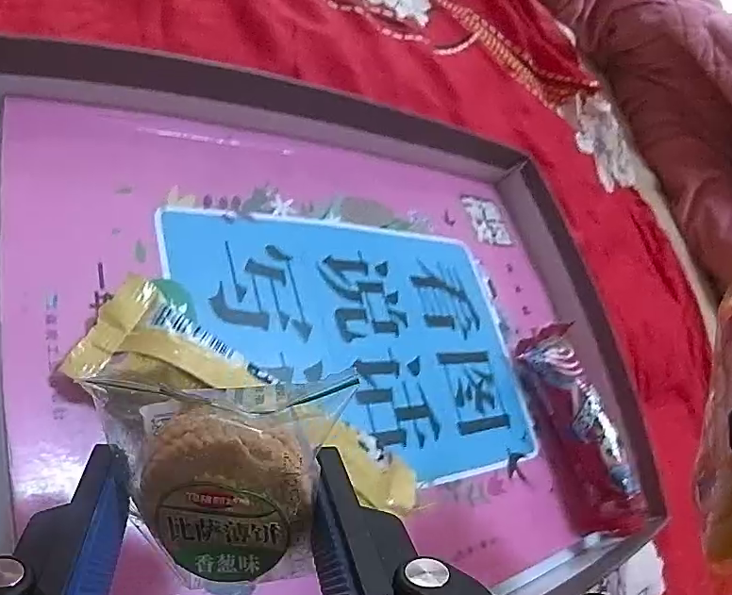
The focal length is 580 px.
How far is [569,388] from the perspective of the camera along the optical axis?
26.6 centimetres

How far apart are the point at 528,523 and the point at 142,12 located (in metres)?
0.294

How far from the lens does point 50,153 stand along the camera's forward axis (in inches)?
7.04

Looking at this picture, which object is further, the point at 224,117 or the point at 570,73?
the point at 570,73

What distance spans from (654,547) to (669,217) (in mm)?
457

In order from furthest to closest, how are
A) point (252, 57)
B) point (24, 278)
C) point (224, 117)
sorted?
point (252, 57), point (224, 117), point (24, 278)

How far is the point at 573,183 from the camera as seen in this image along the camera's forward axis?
0.429 metres

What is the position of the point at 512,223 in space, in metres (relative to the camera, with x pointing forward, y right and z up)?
(0.346, 0.091, 0.044)

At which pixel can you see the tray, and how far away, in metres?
(541, 229), 0.338 metres

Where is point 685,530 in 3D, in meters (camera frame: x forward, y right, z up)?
(0.319, 0.218, -0.144)

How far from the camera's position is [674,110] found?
0.670m

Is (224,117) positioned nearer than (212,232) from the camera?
No

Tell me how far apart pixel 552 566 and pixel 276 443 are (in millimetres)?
190

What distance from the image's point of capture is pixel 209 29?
0.854 ft

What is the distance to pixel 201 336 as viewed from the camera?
6.20 inches

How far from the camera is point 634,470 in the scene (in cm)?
28.2

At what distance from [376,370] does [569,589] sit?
12.1cm

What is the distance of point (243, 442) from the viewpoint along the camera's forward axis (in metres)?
0.097
